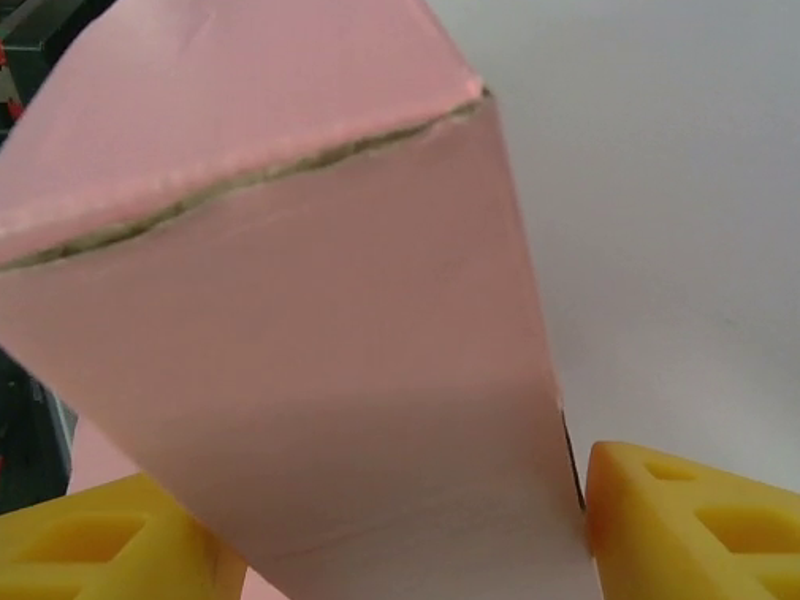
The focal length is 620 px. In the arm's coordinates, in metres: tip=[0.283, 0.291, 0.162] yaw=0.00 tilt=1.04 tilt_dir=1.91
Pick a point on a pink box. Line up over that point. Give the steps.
Pink box: pixel (246, 241)
Where the gripper would land: (423, 476)
Offset right in the picture ≈ 0.017 m (as if seen from straight overhead; perspective puts the point's pixel left of the landing spot)
Offset up in the picture ≈ 0.009 m
Picture right, in the arm's axes = (cos(yaw), sin(yaw)) = (cos(0.00), sin(0.00)) = (1.000, 0.000)
Picture up, in the arm's axes = (-sin(yaw), cos(yaw)) = (0.000, 1.000)
Move = offset right × picture right + offset up × picture up = 0.017 × (1.000, 0.000) + 0.009 × (0.000, 1.000) = (0.017, 0.009) m
Goal = tip + move = (0.283, 0.291) + (0.017, 0.009) = (0.300, 0.300) m
Length of the move = √(0.017² + 0.009²) = 0.019 m
Lined up before the move (within 0.02 m)? 0.019 < 0.02, so yes
